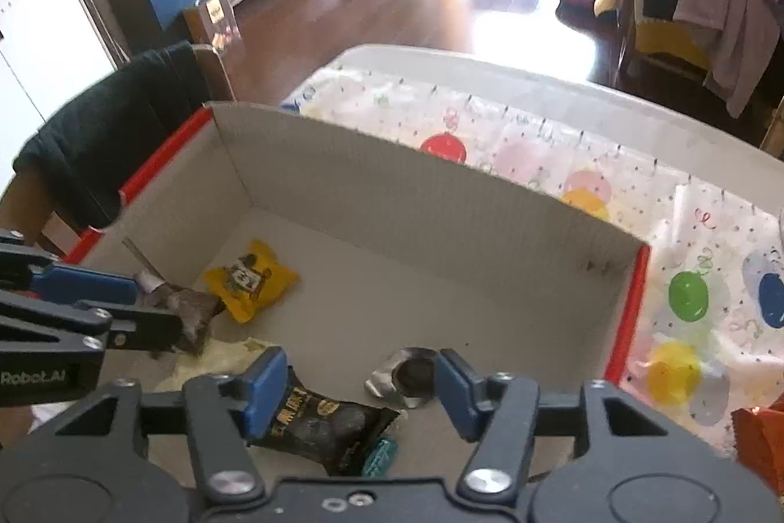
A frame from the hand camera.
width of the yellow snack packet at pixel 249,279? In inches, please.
~1.9 inches.
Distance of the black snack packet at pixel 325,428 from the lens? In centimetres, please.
~21.8 centimetres.
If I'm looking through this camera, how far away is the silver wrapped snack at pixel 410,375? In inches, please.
~10.0 inches.
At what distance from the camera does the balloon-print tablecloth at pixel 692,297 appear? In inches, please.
~9.9 inches.
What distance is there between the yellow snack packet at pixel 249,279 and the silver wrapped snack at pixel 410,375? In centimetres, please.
~12.3 centimetres.
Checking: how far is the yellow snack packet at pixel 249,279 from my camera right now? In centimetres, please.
~28.7 centimetres.
